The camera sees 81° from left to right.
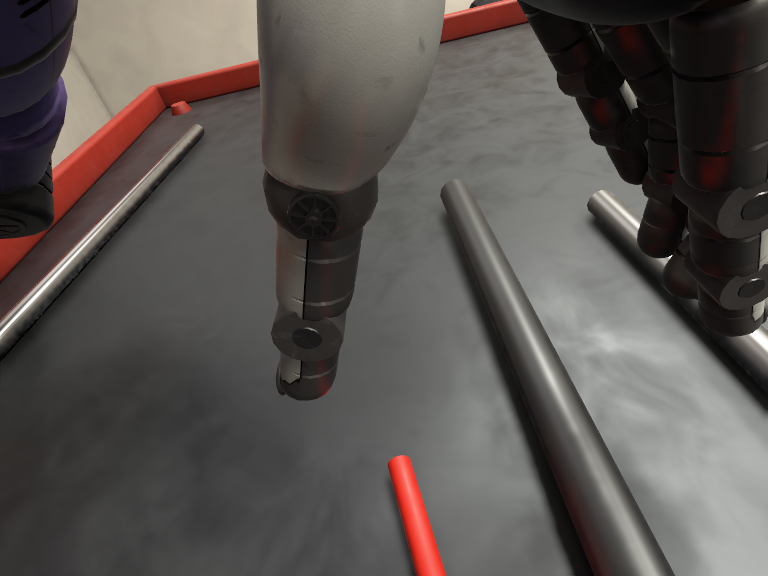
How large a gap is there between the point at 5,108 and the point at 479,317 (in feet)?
1.201

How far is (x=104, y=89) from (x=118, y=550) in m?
4.474

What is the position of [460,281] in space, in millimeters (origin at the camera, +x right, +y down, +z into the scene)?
(75, -6, 446)

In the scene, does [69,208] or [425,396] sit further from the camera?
[69,208]

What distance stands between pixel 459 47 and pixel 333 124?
114.3 cm

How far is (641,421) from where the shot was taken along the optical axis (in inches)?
11.89

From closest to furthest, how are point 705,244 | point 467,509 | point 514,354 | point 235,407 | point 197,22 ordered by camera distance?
point 705,244 → point 467,509 → point 514,354 → point 235,407 → point 197,22

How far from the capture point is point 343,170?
0.426ft

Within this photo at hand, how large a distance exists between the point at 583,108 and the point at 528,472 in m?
0.220

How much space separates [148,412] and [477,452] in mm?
284

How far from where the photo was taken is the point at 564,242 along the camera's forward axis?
1.508 ft

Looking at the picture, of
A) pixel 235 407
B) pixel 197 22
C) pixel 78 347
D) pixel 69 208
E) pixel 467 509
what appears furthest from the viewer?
pixel 197 22

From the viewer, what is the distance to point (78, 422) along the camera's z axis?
0.404 m

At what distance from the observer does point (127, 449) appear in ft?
1.215

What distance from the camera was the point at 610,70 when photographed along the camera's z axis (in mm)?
218

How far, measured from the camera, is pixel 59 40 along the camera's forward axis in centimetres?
25.4

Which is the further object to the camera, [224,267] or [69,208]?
[69,208]

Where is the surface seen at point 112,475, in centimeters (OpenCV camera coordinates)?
(-21.2, 14.7, 35.4)

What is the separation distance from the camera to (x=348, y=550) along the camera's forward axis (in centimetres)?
27.7

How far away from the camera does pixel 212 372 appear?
16.48 inches

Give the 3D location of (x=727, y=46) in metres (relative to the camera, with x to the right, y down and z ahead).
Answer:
(0.093, -0.065, 0.123)

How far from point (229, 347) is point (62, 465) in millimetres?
159

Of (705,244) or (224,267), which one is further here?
(224,267)
